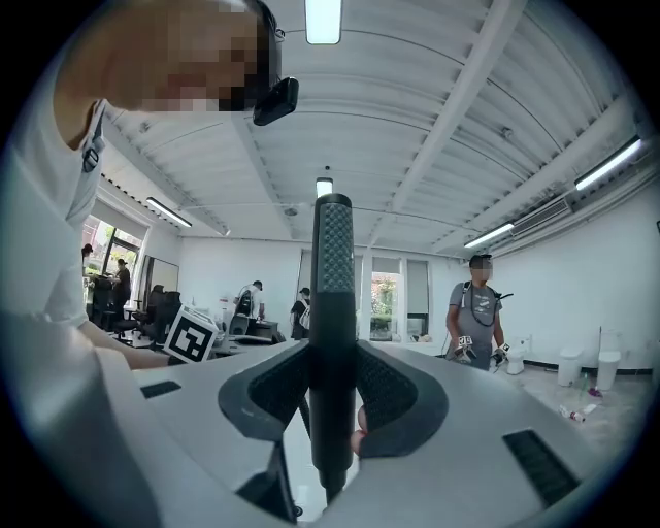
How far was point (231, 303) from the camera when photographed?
3.284 m

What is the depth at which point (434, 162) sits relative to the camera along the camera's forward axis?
146.5cm

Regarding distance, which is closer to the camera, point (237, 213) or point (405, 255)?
point (237, 213)

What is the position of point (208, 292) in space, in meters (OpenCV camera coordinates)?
(-3.238, 0.740, 3.406)

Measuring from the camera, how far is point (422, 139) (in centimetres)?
123.0

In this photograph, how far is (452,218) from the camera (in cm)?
244.1

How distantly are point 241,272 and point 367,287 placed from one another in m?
3.156

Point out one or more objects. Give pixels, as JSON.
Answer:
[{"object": "dark textured rod", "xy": [332, 310]}]

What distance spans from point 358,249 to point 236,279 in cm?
318.6

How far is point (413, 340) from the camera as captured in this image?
3.526 metres

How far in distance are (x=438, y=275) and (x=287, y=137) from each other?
14.738 feet

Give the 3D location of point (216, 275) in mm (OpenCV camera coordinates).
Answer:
(-3065, 310, 3524)

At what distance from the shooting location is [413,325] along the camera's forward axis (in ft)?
12.171

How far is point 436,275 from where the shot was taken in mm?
3787

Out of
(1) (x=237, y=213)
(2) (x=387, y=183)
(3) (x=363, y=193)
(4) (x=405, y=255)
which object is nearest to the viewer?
(2) (x=387, y=183)

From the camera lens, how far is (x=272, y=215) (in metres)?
2.966

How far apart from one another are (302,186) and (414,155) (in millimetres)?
1541

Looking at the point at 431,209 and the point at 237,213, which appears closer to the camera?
the point at 431,209
